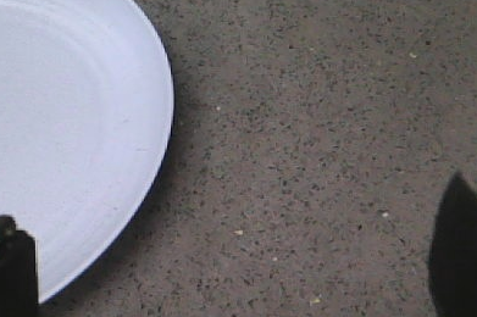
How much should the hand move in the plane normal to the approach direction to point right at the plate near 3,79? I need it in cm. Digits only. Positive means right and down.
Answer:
-12.1, 4.0
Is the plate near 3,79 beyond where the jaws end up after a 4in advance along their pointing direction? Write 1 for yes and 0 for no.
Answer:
1
